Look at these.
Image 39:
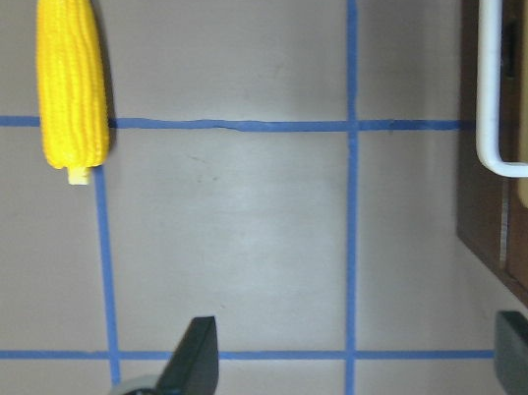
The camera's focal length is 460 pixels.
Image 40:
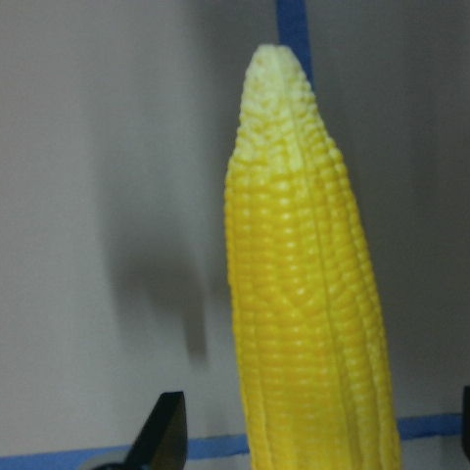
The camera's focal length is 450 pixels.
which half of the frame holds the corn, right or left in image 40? Right
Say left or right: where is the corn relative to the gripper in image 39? Left
